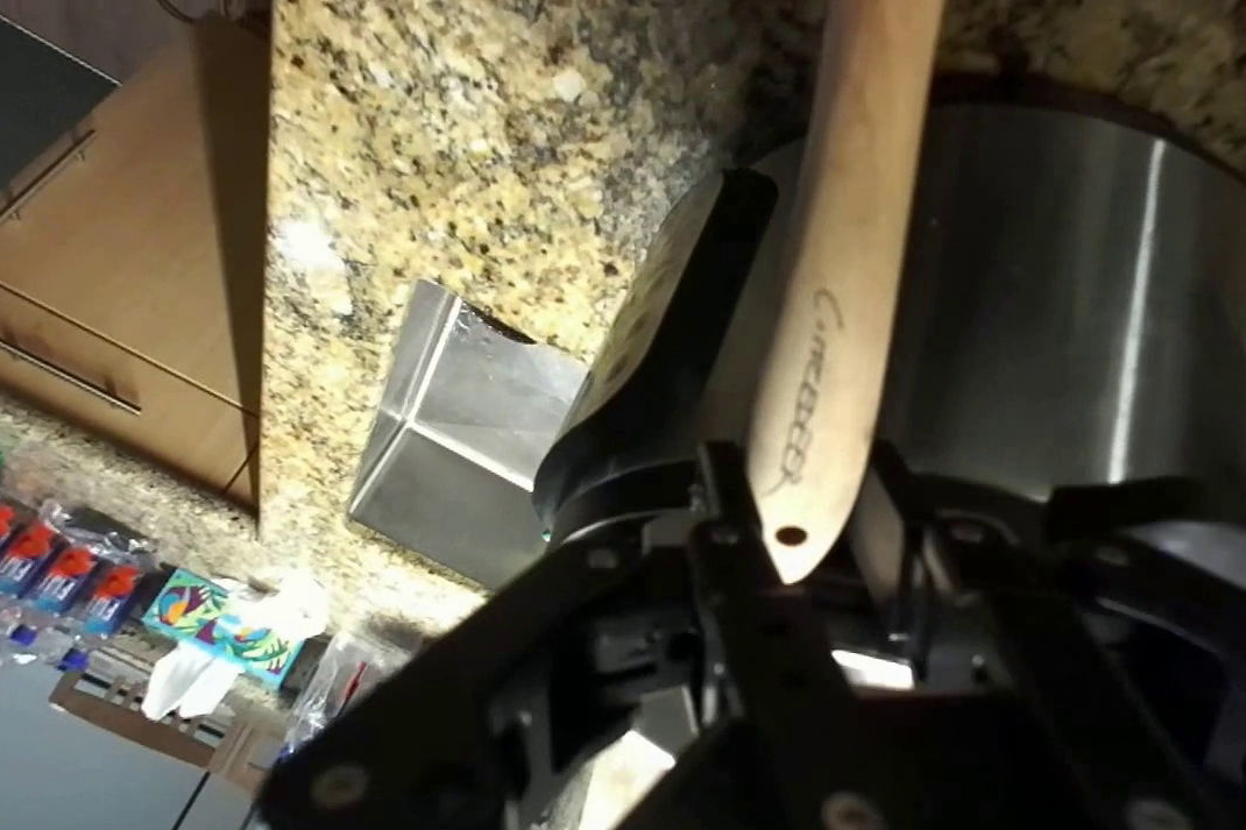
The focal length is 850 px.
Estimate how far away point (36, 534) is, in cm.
133.7
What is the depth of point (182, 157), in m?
1.29
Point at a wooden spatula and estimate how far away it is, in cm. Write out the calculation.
Pixel: (816, 403)
Edges: (787, 277), (897, 297)
Size in pixels = sqrt((897 - 787)^2 + (297 - 277)^2) = 112 px
Physical size: about 2.0 cm
Distance = focal length * physical size / size in pixels = 850 * 2.0 / 112 = 15.2 cm
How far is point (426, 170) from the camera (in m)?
0.42
